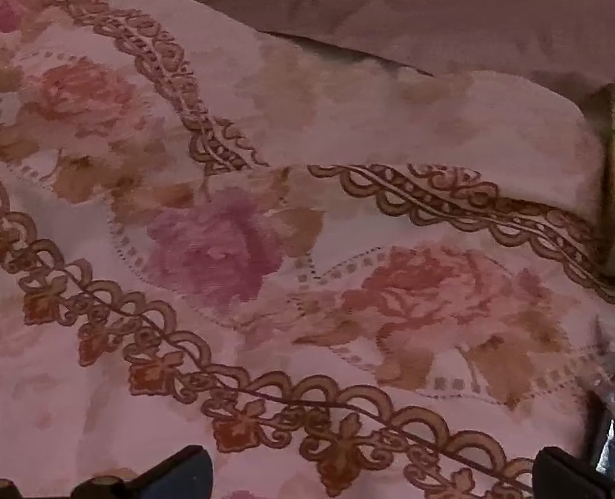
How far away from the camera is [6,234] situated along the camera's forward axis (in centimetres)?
23.6

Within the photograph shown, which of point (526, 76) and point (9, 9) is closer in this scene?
point (9, 9)

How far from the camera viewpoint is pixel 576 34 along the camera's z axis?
19.01 inches

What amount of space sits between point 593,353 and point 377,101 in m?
0.288

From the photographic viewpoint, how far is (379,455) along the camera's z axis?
0.166m

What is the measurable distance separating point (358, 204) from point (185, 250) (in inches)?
4.00

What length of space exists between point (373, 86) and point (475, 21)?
199 mm

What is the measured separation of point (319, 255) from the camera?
279 millimetres

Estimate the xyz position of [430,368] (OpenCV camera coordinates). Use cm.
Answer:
(5.1, 4.9, 20.1)

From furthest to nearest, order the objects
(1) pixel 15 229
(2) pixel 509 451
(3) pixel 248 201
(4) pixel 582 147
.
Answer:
(4) pixel 582 147 → (3) pixel 248 201 → (1) pixel 15 229 → (2) pixel 509 451

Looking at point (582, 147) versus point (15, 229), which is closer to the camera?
point (15, 229)

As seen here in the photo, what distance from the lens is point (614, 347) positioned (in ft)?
0.693

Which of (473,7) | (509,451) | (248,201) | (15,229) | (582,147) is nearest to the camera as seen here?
(509,451)

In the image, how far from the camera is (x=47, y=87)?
0.863 ft

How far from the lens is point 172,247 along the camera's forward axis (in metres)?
0.267

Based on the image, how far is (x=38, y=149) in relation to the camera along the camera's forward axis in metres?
0.256

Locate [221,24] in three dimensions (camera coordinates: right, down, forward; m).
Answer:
(-0.076, -0.192, 0.392)

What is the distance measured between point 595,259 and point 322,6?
1.519ft

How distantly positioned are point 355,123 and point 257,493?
308mm

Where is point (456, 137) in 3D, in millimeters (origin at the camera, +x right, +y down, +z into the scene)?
(107, -85, 355)

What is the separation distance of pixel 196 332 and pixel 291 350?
46 mm

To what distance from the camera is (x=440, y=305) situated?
23.8 cm

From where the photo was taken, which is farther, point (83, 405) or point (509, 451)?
point (83, 405)
